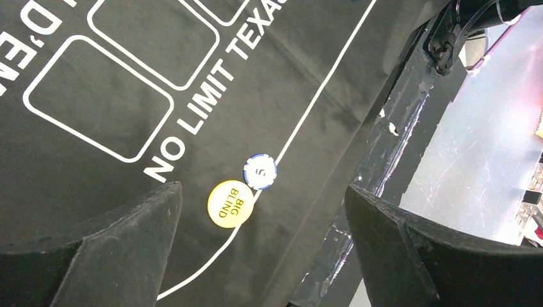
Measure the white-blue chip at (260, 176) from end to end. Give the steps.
True size: about 3.9 cm
Edge pixels: (260, 154), (260, 189)
Size in the image = 189 - 154 = 35 px
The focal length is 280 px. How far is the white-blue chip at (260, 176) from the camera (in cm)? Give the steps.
Distance = focal length * true size / size in the image = 280 * 3.9 / 35 = 31.2 cm
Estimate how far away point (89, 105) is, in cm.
22.5
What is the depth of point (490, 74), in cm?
50.5
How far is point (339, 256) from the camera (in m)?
0.380
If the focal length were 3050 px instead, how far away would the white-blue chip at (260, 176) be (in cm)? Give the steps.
Distance = focal length * true size / size in the image = 3050 * 3.9 / 35 = 339.9 cm
